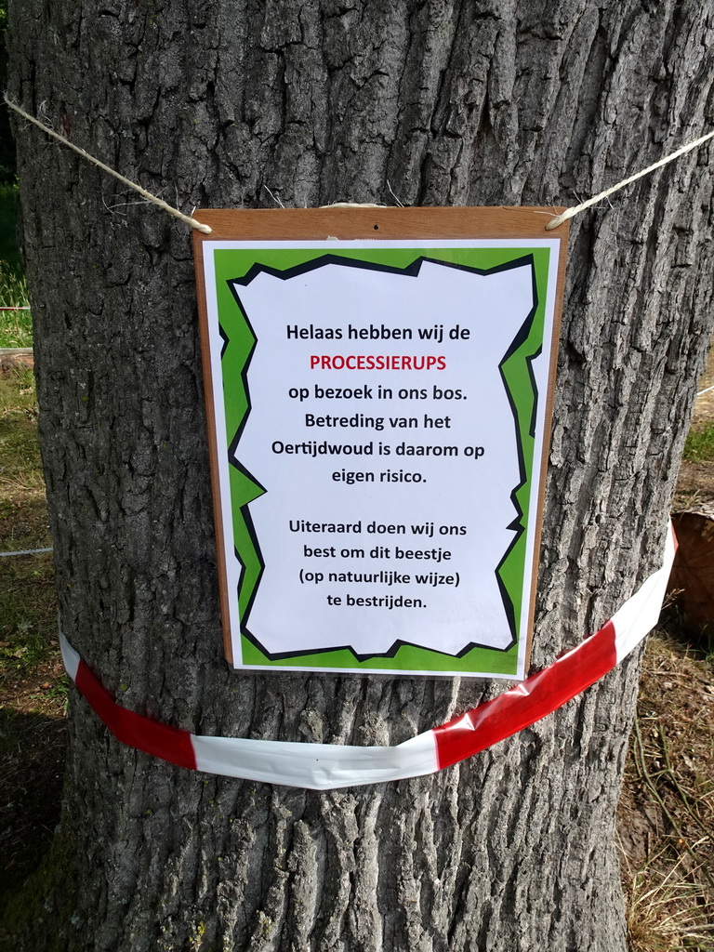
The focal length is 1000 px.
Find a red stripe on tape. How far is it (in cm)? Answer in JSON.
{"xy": [526, 700], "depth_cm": 76.7}
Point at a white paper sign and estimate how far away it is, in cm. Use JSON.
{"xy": [382, 448], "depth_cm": 67.6}
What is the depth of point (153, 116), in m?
0.636
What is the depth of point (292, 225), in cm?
63.8
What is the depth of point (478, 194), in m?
0.640
